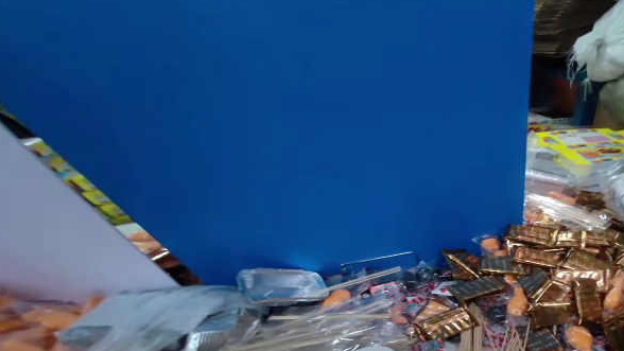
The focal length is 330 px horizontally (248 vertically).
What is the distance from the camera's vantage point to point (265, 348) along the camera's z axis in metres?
0.49

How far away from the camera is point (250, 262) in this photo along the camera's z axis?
2.186ft

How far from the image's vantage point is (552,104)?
5.443 feet

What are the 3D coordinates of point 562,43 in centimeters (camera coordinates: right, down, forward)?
(87.6, -67.8, 120.6)

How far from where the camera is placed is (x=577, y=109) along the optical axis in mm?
1439

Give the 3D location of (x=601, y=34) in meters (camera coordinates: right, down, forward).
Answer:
(0.905, -0.653, 1.037)

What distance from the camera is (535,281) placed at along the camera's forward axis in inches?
17.41

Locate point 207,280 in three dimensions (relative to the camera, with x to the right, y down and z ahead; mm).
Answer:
(-178, 245, 680)

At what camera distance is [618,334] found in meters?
0.28

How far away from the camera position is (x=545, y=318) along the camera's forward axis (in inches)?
14.74

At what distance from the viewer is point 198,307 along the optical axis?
56.6 cm

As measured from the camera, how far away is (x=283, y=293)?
660mm
